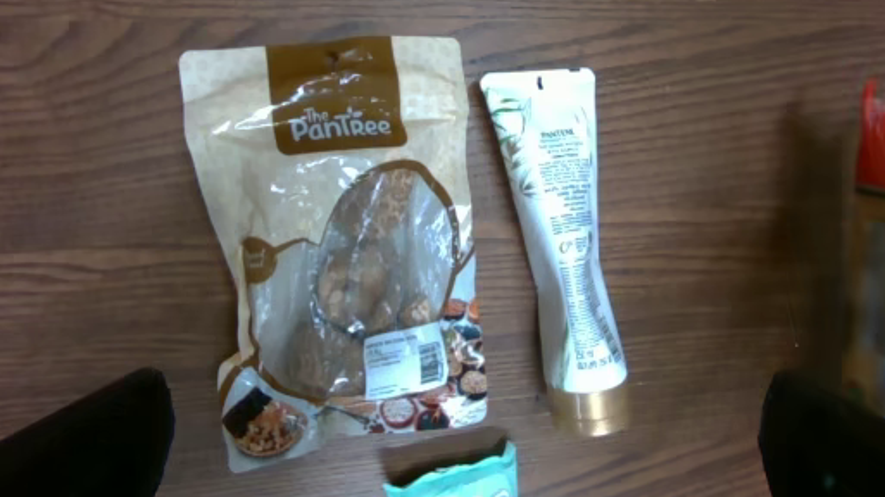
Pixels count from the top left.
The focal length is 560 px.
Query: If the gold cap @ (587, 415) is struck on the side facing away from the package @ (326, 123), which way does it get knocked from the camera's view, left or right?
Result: left
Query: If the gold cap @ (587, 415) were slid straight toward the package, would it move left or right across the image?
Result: left
